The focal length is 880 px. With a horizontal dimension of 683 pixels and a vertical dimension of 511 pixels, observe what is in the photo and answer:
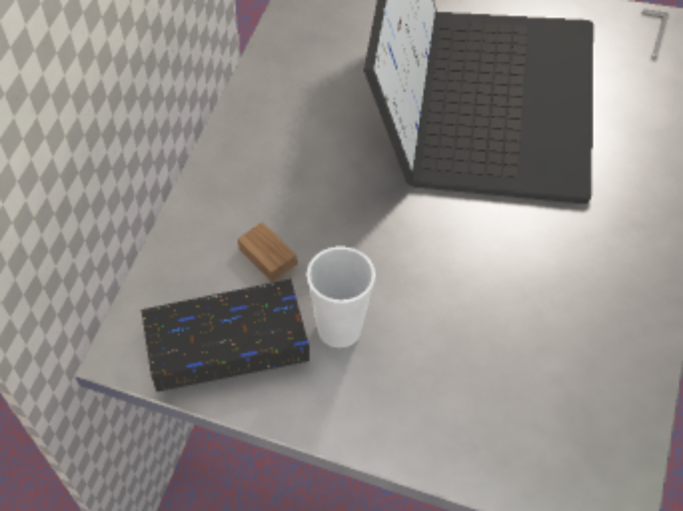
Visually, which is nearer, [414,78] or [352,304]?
[352,304]

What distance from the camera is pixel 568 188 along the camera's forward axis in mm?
1097

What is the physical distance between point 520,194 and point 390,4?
268mm

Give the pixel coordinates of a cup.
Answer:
(340, 282)

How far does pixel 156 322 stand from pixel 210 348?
70mm

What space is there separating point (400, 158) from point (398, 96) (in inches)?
2.80

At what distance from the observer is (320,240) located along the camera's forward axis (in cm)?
106.5

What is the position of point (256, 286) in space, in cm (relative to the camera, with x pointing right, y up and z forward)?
(-9.5, -3.4, 98.2)

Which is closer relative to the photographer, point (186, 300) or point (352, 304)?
point (352, 304)

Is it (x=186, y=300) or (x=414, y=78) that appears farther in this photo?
(x=414, y=78)

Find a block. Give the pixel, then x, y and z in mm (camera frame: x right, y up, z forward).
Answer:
[266, 252], at (-88, 4, 1029)

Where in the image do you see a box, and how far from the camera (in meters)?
(224, 336), 0.945 meters

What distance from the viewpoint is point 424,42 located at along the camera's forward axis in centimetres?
119.3

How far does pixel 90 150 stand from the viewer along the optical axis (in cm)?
111.0

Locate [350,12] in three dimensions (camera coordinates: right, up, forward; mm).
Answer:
(8, 344, 1292)

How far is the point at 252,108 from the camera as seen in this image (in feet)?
3.894

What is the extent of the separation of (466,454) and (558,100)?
49.1cm

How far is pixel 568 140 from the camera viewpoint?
1.139 meters

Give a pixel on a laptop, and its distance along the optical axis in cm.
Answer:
[478, 88], 118.8 cm

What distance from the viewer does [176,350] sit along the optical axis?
0.933 m

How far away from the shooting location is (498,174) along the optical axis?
1.107m
